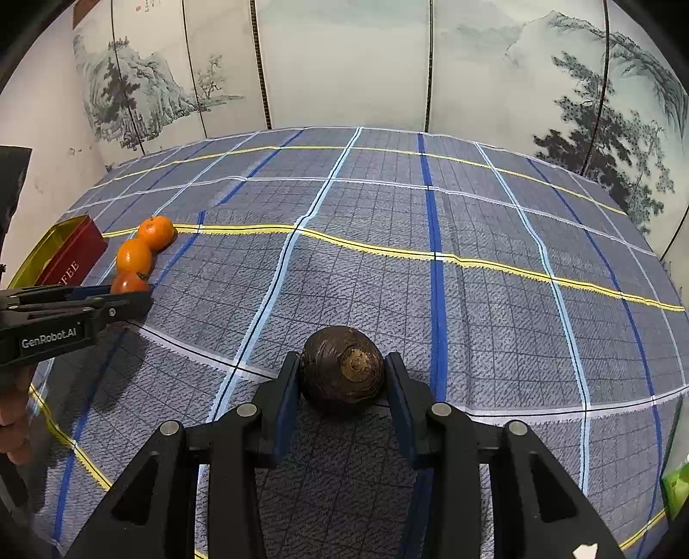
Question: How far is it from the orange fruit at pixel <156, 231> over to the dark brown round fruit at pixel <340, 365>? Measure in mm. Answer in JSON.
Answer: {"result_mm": 203}

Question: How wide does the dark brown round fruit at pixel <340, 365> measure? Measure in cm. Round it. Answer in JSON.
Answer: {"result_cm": 3}

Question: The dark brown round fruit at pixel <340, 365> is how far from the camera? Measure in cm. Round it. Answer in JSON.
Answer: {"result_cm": 10}

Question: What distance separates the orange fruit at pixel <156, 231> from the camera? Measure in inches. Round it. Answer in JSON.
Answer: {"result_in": 7}

